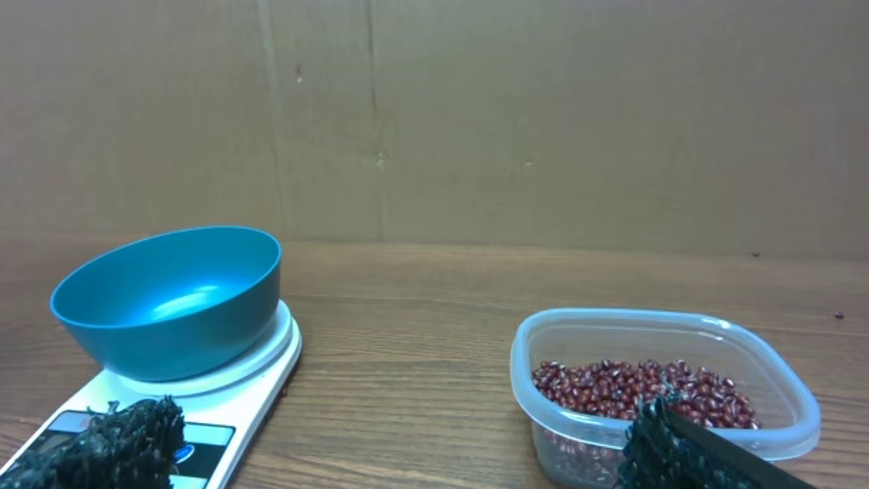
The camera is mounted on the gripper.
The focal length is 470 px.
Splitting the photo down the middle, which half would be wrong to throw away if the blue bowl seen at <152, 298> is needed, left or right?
Left
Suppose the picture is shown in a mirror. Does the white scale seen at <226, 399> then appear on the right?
Yes
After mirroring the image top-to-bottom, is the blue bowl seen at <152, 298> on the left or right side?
Left
